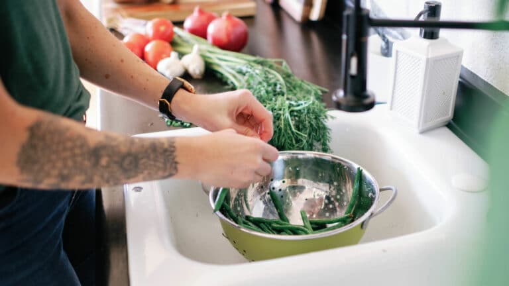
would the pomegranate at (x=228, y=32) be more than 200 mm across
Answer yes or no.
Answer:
No.
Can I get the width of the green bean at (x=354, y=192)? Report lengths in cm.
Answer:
That'd be about 1.0 cm.
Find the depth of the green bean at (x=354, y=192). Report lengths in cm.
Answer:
116.3 cm.
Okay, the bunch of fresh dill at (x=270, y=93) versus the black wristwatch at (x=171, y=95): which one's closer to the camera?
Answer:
The black wristwatch is the nearer one.
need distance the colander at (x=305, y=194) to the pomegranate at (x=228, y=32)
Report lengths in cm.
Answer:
It's about 56.4 cm.
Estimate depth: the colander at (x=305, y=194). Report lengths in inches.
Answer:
About 48.4 in from the camera.
